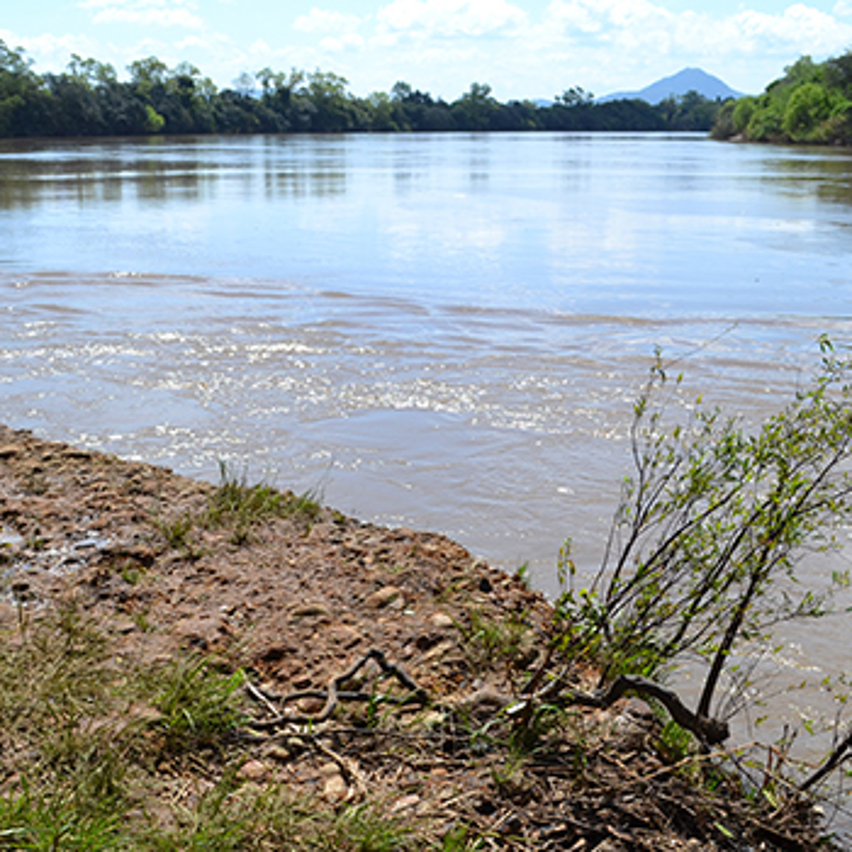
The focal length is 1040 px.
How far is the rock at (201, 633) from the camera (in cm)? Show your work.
Edge pixels: (174, 633), (223, 633)
Real span ~ 20.0 cm
Span in the image = 223 - 174 = 49 px
Distance from the camera = focal length * real span / span in the image = 1040 * 20.0 / 49 = 424.5 cm
